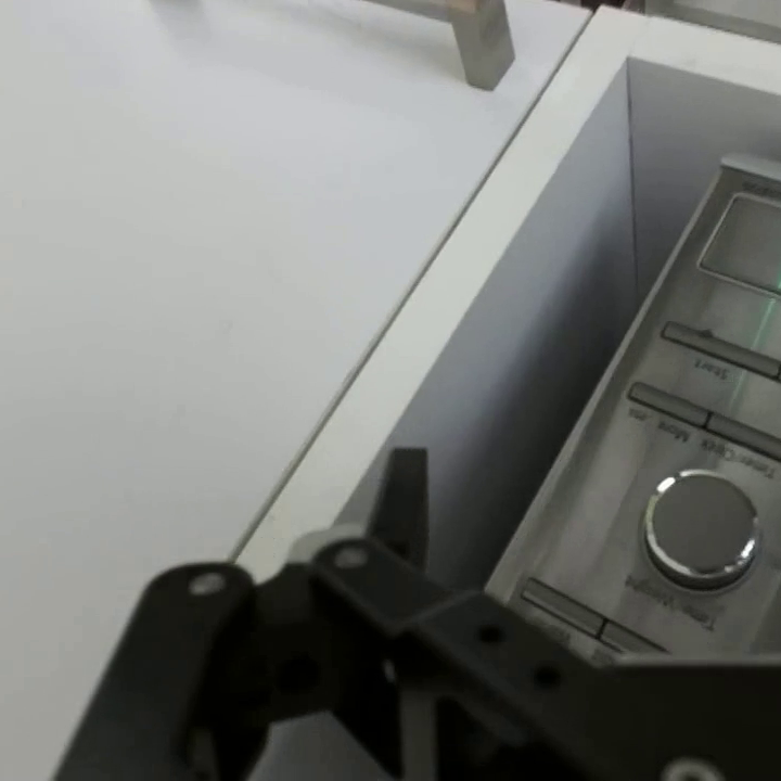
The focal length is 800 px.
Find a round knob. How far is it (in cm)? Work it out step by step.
Position in the image: (701, 535)
Edges: (701, 470), (701, 589)
Apparent size = 589 - 470 = 119 px
Actual size ≈ 2.9 cm
Depth = focal length × actual size / apparent size = 800 × 2.9 / 119 = 19.5 cm
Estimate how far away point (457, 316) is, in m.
0.234
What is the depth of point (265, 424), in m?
0.232
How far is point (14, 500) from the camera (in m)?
0.238
